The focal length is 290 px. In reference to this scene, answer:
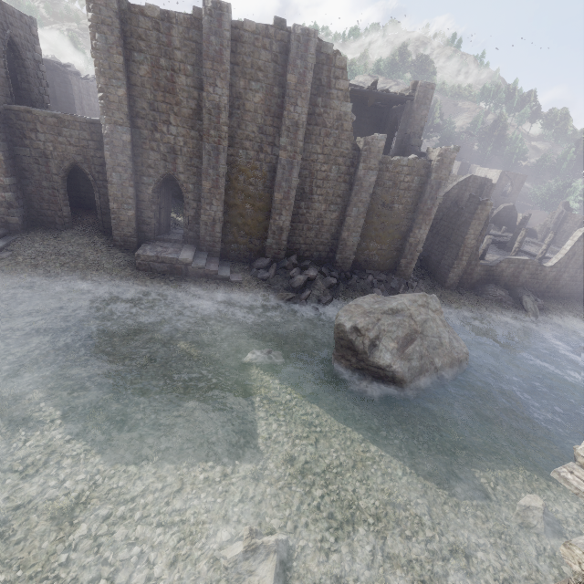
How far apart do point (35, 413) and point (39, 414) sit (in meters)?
0.14

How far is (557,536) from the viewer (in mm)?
9008

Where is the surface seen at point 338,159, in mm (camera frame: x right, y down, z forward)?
(2838, -8177, 17984)

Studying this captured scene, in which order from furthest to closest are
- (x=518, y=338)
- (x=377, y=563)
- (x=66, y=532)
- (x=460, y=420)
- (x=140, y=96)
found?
(x=518, y=338)
(x=140, y=96)
(x=460, y=420)
(x=377, y=563)
(x=66, y=532)

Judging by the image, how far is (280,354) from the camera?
13672 mm

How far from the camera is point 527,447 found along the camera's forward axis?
1212 centimetres

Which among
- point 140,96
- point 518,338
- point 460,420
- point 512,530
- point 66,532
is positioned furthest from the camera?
point 518,338

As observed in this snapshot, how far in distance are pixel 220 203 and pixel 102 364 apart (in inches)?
423

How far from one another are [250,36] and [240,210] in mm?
8597

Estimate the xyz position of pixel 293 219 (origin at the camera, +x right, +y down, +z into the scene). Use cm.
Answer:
(9, -479, 1927)

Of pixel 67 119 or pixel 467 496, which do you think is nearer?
pixel 467 496

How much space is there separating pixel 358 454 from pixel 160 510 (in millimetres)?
6316

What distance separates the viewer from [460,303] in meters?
23.0

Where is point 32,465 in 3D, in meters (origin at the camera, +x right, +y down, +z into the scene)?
(-7.03, 4.71, 7.91)

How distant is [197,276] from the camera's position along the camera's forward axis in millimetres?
17531

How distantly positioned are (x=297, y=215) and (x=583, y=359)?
72.3 ft

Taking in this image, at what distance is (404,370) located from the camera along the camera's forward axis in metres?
12.8

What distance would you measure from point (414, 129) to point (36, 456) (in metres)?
27.3

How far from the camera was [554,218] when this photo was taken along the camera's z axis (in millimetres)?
42219

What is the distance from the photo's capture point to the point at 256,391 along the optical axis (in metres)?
11.8

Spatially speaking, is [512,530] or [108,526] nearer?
[108,526]

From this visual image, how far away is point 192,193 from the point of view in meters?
17.5

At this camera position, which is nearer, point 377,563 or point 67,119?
point 377,563
